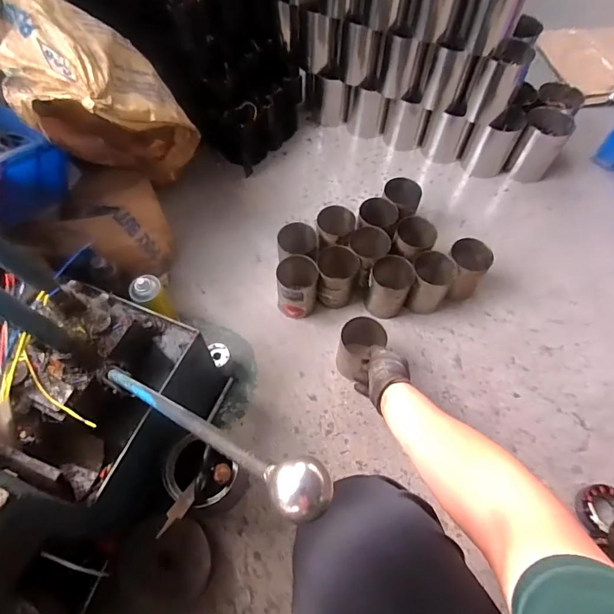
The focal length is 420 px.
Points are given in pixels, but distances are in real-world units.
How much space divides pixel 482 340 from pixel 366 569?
2.399ft

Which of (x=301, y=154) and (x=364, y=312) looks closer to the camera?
(x=364, y=312)

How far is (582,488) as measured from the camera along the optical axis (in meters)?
0.814

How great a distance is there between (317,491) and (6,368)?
49.9 centimetres

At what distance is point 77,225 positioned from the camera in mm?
883

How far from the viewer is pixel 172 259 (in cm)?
103.3

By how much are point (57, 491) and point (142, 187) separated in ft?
2.368

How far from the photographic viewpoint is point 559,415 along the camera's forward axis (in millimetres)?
894

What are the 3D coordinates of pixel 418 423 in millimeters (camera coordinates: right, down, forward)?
(140, 146, 544)

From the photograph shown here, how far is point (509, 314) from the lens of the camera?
3.306 feet

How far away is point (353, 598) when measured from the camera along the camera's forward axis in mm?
337

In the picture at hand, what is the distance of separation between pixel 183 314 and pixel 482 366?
684 millimetres

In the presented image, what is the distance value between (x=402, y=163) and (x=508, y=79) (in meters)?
0.345

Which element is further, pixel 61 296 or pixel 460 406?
pixel 460 406

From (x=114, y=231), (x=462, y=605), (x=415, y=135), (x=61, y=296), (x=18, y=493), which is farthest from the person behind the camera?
(x=415, y=135)

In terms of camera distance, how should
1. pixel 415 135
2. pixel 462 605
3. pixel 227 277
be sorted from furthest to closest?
pixel 415 135 > pixel 227 277 > pixel 462 605

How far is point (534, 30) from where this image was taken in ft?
3.183

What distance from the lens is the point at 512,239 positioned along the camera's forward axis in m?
1.115

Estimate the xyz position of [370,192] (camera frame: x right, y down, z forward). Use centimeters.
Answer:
(17.4, -32.5, 118.7)

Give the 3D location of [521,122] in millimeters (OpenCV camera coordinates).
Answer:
(578, -503, 1150)

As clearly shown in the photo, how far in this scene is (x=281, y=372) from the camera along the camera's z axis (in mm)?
923

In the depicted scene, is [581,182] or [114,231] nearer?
[114,231]

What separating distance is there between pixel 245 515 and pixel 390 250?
62.6cm
